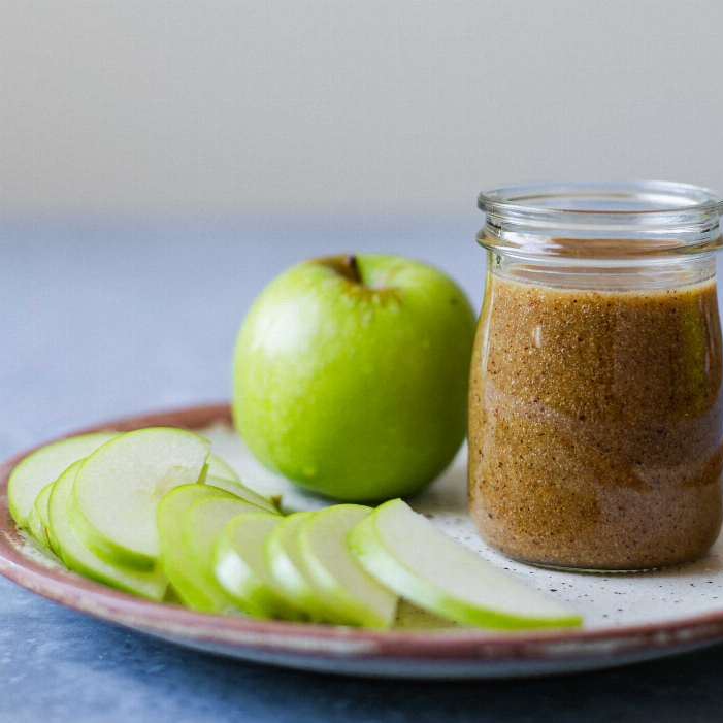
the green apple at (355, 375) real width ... 7.5 centimetres
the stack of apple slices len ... 14.5 centimetres
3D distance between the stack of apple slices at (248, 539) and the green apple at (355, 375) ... 9.5 centimetres
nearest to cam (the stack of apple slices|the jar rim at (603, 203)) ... the stack of apple slices
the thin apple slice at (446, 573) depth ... 39.2 centimetres
